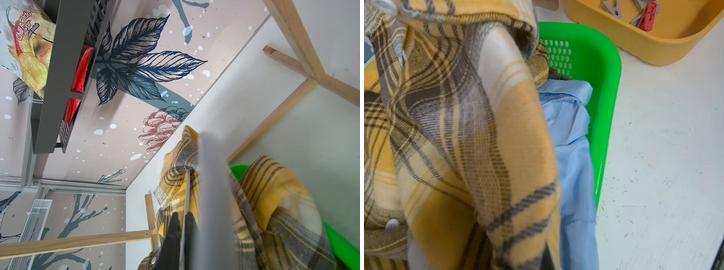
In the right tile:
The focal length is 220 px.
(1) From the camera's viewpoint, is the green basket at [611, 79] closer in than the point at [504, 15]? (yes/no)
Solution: no
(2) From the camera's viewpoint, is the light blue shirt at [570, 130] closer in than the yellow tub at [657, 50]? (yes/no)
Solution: yes
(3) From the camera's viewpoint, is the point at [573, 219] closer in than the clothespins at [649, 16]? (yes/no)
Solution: yes
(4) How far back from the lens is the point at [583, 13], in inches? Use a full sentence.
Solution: The point at [583, 13] sits 13.7 in from the camera.
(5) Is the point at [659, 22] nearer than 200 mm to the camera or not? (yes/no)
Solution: no
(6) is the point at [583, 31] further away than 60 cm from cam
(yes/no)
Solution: no
